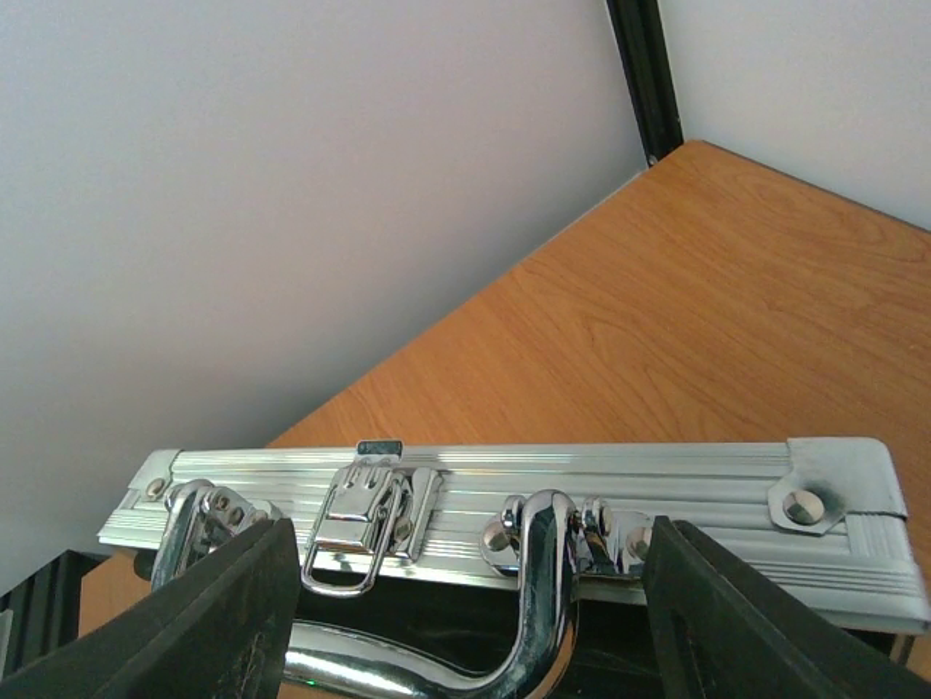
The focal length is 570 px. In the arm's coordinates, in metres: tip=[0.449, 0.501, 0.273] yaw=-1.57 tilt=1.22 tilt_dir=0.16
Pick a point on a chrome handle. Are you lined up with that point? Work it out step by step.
Chrome handle: pixel (546, 612)
Where the gripper would land if lowered straight down: (511, 588)
Error right in the picture ≈ 0.009 m
Error up in the picture ≈ -0.008 m
Picture right, in the arm's axes = (cos(yaw), sin(yaw)) = (cos(-1.57), sin(-1.57)) = (0.001, -1.000)
Picture up, in the arm's axes = (-sin(yaw), cos(yaw)) = (1.000, 0.001)
Move = error right × picture right + error up × picture up = 0.009 × (0.001, -1.000) + (-0.008) × (1.000, 0.001) = (-0.008, -0.009) m
Target = tip + move = (0.449, 0.501) + (-0.008, -0.009) = (0.441, 0.492) m
Length of the move = √((-0.008)² + (-0.009)²) = 0.012 m
Lined up (within 0.02 m)? 0.012 < 0.02, so yes
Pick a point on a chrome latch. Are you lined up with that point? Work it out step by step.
Chrome latch: pixel (362, 532)
Where the gripper would land if lowered straight down: (511, 588)
Error right in the picture ≈ -0.032 m
Error up in the picture ≈ 0.015 m
Picture right, in the arm's axes = (cos(yaw), sin(yaw)) = (cos(-1.57), sin(-1.57)) = (0.001, -1.000)
Picture up, in the arm's axes = (-sin(yaw), cos(yaw)) = (1.000, 0.001)
Move = error right × picture right + error up × picture up = -0.032 × (0.001, -1.000) + 0.015 × (1.000, 0.001) = (0.015, 0.032) m
Target = tip + move = (0.449, 0.501) + (0.015, 0.032) = (0.464, 0.533) m
Length of the move = √(0.015² + 0.032²) = 0.035 m
Lined up (within 0.02 m)? 0.035 ≥ 0.02, so no
